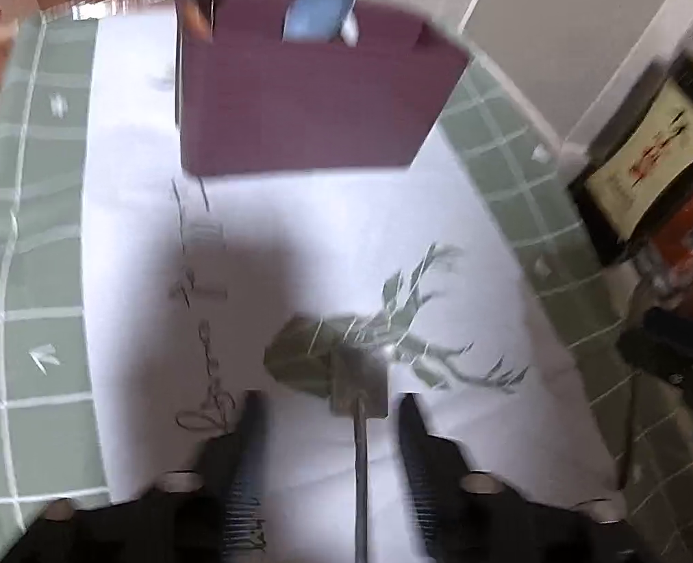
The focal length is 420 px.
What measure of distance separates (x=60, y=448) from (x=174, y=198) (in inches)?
6.37

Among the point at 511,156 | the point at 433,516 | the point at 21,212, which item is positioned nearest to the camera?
the point at 433,516

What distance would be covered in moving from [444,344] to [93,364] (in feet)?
0.649

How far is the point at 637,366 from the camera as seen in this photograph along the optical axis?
16.6 cm

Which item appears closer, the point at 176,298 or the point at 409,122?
the point at 176,298

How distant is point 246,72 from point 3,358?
0.642ft

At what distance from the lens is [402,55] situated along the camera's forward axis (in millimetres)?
224

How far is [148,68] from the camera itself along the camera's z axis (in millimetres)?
278

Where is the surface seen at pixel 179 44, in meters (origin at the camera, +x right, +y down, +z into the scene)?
(-0.089, -0.129, 0.189)

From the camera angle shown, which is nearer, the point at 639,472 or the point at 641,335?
the point at 641,335

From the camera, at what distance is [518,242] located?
32.2cm

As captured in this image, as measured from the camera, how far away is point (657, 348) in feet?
0.513

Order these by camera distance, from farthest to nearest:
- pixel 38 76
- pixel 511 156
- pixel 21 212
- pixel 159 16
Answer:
pixel 511 156 > pixel 159 16 > pixel 38 76 > pixel 21 212

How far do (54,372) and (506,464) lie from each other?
25.0cm

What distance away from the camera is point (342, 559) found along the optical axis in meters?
0.166

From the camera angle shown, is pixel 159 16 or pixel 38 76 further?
pixel 159 16

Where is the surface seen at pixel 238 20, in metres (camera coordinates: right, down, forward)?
(-0.069, -0.173, 0.233)

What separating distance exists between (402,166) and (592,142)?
7.87 inches

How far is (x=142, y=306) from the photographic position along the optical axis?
20.4 cm

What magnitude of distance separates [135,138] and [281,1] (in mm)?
138

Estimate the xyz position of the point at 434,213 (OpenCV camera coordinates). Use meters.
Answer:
(0.066, -0.051, 0.307)

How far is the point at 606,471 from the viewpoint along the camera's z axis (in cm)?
23.2

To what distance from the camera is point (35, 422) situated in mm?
151
